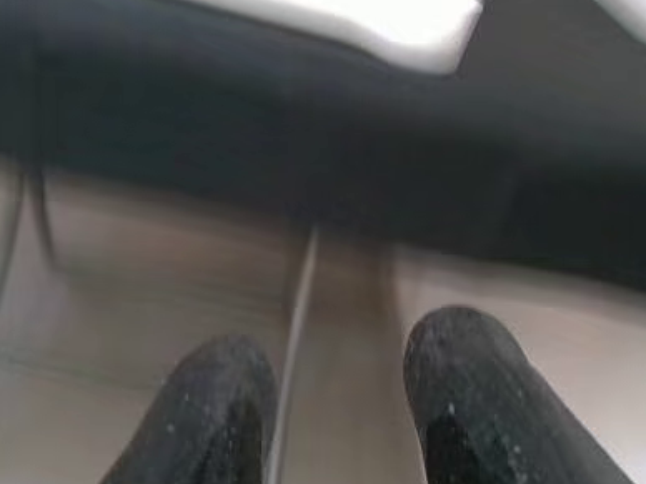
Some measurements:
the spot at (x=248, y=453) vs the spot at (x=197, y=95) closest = The spot at (x=248, y=453).
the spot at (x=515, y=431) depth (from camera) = 68 millimetres.
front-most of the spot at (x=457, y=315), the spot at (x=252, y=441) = The spot at (x=252, y=441).
